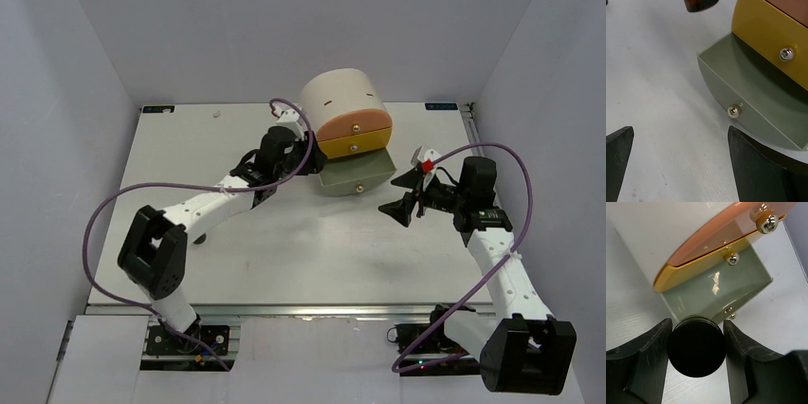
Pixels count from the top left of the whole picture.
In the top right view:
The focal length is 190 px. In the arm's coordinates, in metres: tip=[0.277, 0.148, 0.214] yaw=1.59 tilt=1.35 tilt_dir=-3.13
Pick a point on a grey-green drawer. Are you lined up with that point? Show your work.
Grey-green drawer: pixel (759, 103)
Where the gripper would land if lowered straight down: (680, 170)
Offset right in the image ~ 0.152 m
Offset up in the image ~ 0.126 m
Image right, in the arm's axes = (cos(yaw), sin(yaw)) = (cos(1.59), sin(1.59)) = (-0.019, 1.000)
Image up, in the arm's axes = (-sin(yaw), cos(yaw)) = (-1.000, -0.019)
Move = offset right * image right + offset up * image up = 0.152 * (-0.019, 1.000) + 0.126 * (-1.000, -0.019) = (-0.129, 0.150) m
Goal = tip + move = (0.277, 0.148) + (-0.129, 0.150) = (0.148, 0.298) m
Length of the move = sqrt((-0.129)**2 + 0.150**2) = 0.198 m
Lined up (within 0.02 m)? 0.198 >= 0.02, so no
